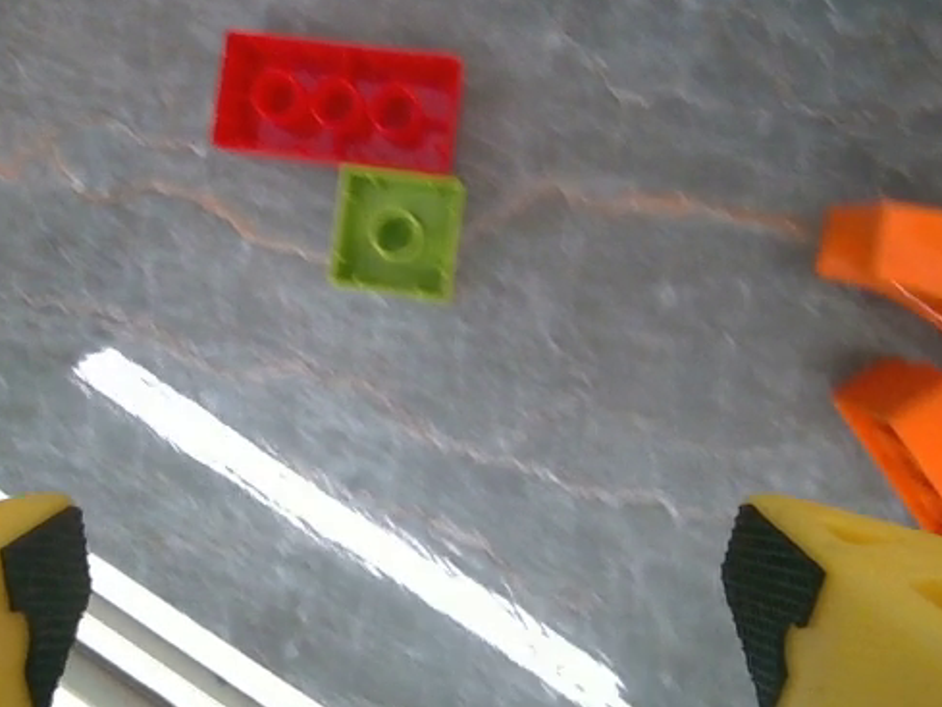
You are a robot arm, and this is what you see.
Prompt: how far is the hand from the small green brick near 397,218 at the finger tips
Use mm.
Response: About 114 millimeters from the small green brick near 397,218.

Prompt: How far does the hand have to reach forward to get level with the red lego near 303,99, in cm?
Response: 13 centimeters.

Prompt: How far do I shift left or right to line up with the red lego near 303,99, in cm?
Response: 3 centimeters left, approximately.

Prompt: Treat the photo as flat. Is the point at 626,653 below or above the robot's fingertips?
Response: In the photo, the point at 626,653 is below the robot's fingertips.

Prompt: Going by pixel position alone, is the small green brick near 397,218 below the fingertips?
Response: No.

